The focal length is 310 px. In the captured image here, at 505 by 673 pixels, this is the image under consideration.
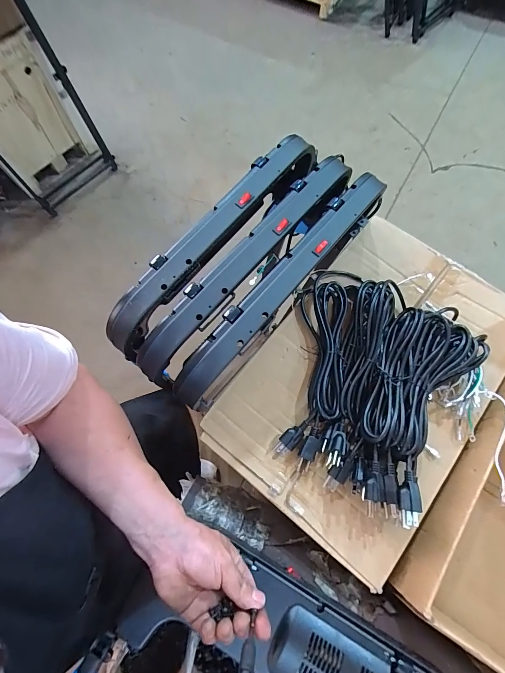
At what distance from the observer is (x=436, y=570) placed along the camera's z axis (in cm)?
40.6

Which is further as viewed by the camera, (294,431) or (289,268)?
(294,431)

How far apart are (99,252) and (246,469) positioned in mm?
1684

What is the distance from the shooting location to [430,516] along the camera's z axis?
1.537 feet

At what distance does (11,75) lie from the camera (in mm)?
1513

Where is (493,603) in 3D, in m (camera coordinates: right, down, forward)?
(0.472, 0.523, 0.609)

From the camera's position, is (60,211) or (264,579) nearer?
(264,579)

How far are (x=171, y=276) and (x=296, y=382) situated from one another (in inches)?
10.44

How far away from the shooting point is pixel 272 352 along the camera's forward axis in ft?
1.779

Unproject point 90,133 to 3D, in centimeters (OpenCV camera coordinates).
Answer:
(-96.9, -122.1, 186.4)

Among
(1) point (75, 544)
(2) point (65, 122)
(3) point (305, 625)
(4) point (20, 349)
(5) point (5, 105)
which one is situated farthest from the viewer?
(2) point (65, 122)

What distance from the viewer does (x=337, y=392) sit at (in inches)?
19.77

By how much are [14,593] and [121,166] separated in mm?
2173

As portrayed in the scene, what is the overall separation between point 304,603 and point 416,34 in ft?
9.103

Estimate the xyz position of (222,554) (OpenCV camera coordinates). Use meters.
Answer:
(-0.036, 0.261, 0.372)

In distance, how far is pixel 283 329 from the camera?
55.4cm

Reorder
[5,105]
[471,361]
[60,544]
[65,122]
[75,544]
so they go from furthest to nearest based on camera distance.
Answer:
[65,122]
[5,105]
[471,361]
[75,544]
[60,544]

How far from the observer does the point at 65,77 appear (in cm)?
166.1

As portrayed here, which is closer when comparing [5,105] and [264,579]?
[264,579]

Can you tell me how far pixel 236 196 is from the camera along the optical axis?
0.475 metres

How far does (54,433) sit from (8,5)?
2.116 m

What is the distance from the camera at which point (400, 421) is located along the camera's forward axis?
1.482 ft

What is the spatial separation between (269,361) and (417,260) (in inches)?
13.49
